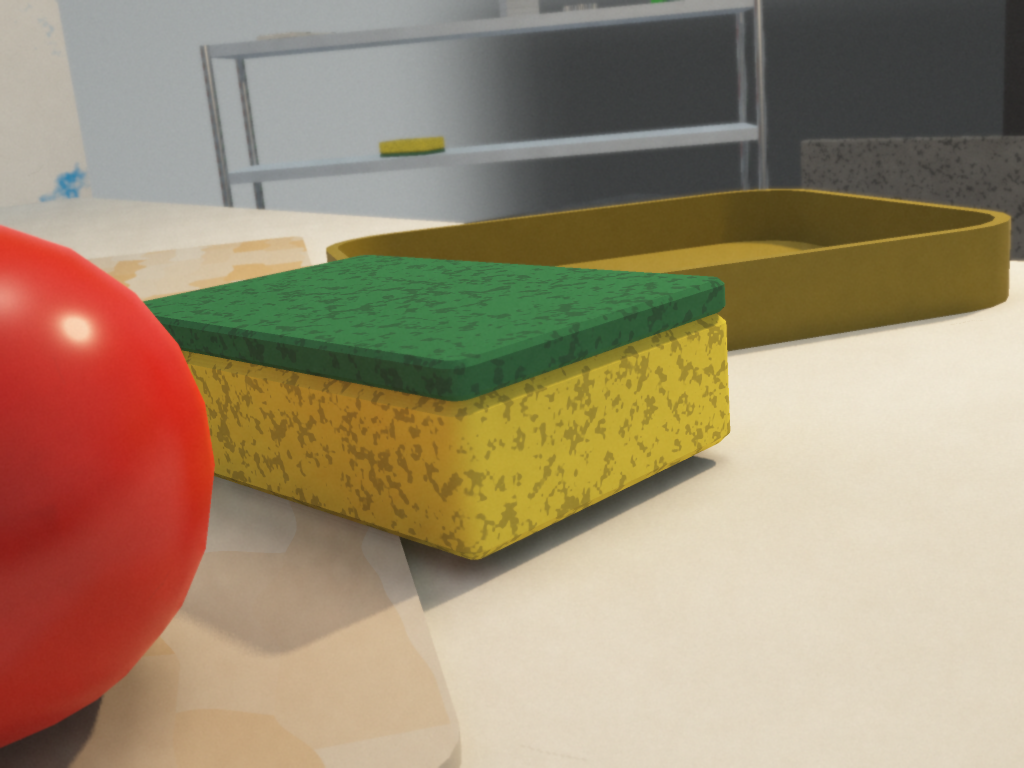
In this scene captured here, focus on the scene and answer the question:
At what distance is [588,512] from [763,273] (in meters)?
0.120

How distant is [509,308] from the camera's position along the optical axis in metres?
0.193

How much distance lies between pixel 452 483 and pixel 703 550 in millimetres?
40

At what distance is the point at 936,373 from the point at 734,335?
0.053 metres

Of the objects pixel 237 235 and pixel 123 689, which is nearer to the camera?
pixel 123 689

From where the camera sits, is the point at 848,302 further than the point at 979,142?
No

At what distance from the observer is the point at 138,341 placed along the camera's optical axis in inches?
4.82

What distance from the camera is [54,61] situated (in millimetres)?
1080

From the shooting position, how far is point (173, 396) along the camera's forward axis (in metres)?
0.124

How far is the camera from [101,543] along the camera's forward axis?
4.40 inches

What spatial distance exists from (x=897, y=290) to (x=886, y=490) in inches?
4.92

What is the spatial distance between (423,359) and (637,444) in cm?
4.5

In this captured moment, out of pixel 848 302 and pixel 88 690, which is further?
pixel 848 302

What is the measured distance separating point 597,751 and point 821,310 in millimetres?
194

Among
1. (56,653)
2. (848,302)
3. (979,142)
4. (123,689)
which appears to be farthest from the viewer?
(979,142)

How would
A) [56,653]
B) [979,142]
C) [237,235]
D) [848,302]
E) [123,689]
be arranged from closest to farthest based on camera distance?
[56,653]
[123,689]
[848,302]
[237,235]
[979,142]

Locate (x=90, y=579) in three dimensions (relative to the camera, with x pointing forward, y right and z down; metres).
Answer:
(0.111, -0.041, 0.019)

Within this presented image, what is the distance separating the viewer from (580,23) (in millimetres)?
1676

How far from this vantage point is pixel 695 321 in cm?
20.0

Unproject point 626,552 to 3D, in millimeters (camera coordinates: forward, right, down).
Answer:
(174, 18, 26)

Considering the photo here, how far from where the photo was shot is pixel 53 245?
0.128 meters

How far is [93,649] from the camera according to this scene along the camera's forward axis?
11.6cm

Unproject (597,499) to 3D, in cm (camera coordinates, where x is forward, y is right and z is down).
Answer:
(18.5, 1.4, 1.9)
